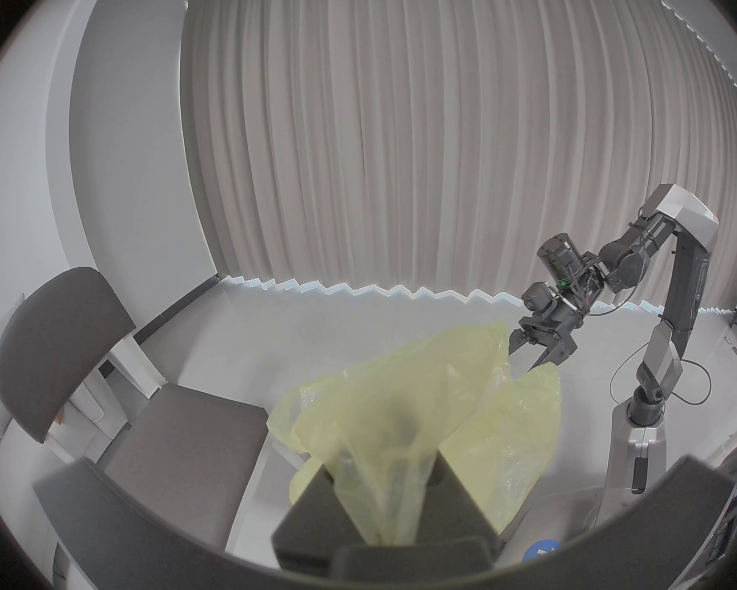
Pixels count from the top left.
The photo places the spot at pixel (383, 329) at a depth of 1.3 metres.
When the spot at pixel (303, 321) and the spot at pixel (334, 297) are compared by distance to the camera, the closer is the spot at pixel (303, 321).
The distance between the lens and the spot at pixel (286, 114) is 1.1 metres.
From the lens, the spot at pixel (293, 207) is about 1.4 metres away.
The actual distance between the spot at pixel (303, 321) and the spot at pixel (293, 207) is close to 0.8 metres.
